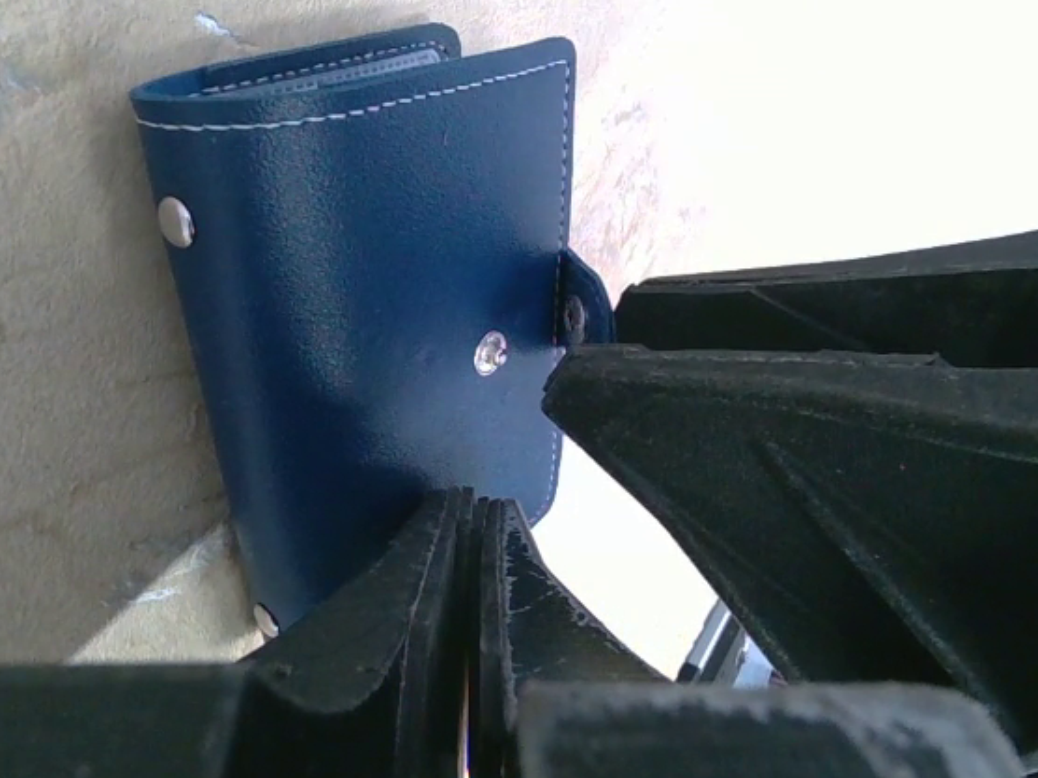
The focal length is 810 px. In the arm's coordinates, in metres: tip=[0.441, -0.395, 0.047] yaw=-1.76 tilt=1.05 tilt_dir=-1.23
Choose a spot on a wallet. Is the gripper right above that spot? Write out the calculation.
Wallet: pixel (357, 159)
Going straight down, the gripper lands at: (474, 505)
Error right in the picture ≈ -0.019 m
Error up in the picture ≈ 0.064 m
Picture right, in the arm's axes = (cos(yaw), sin(yaw)) = (cos(-1.76), sin(-1.76)) = (-0.188, -0.982)
Picture up, in the arm's axes = (-sin(yaw), cos(yaw)) = (0.982, -0.188)
Move = error right × picture right + error up × picture up = -0.019 × (-0.188, -0.982) + 0.064 × (0.982, -0.188) = (0.066, 0.007) m
Target = tip + move = (0.441, -0.395) + (0.066, 0.007) = (0.507, -0.388) m
Distance to move = √(0.066² + 0.007²) = 0.066 m
Lined up (within 0.02 m)? 0.066 ≥ 0.02, so no
